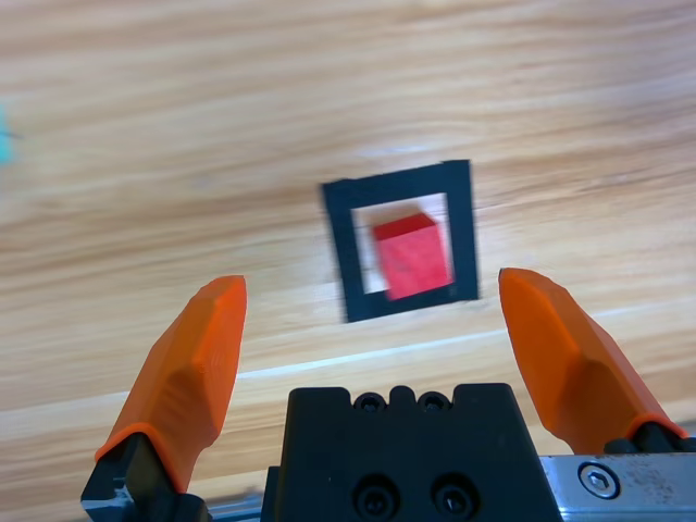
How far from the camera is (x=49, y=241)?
29.1 cm

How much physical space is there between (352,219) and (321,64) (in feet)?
0.33

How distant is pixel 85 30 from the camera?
0.837 ft

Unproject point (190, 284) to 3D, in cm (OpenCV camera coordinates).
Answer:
(-11.1, 1.4, 30.3)

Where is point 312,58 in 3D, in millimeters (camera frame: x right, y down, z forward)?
(-21, -128, 263)

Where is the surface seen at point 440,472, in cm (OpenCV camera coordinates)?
(1.5, 3.3, 6.7)

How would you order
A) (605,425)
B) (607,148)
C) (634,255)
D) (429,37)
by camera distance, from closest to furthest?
1. (605,425)
2. (429,37)
3. (607,148)
4. (634,255)

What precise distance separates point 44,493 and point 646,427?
43.8 centimetres

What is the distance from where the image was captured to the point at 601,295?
31.6 centimetres

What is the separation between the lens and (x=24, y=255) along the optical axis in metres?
0.29

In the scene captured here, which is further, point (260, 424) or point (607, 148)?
point (260, 424)

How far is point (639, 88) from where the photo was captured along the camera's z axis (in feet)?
0.90

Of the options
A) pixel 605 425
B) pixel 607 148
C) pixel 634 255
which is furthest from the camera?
pixel 634 255

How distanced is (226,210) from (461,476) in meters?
0.25

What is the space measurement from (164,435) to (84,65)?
0.27 meters

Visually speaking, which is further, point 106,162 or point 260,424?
point 260,424

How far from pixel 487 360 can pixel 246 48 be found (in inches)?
10.87

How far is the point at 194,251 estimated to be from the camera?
0.972 feet

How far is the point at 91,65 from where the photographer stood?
261mm

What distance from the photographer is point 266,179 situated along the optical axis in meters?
0.28

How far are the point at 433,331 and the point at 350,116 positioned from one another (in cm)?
16.4

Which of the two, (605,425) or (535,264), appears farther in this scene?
(535,264)

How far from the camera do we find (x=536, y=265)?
307 mm
